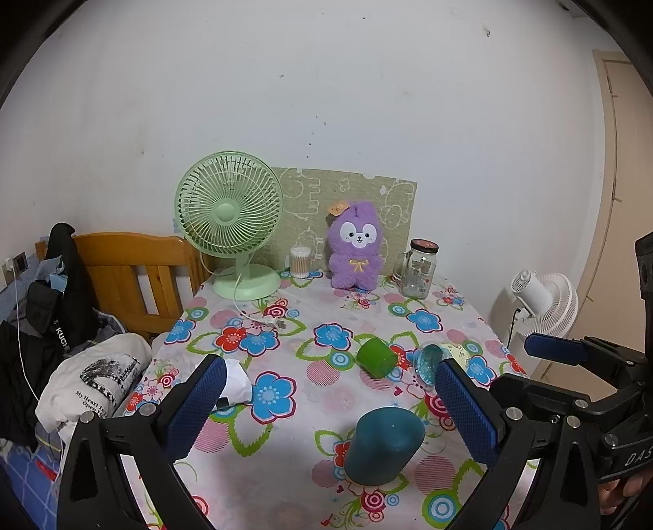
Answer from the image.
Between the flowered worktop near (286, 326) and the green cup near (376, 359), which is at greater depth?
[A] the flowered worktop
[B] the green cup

[A]

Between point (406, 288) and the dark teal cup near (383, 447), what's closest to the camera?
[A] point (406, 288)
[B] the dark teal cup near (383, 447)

[B]

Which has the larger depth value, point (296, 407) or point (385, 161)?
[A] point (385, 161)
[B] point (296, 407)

[A]

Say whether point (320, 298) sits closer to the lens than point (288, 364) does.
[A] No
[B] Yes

[A]

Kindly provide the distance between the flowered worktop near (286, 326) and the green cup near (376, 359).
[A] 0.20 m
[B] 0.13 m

[A]

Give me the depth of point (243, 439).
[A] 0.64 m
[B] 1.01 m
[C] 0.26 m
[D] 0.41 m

[C]

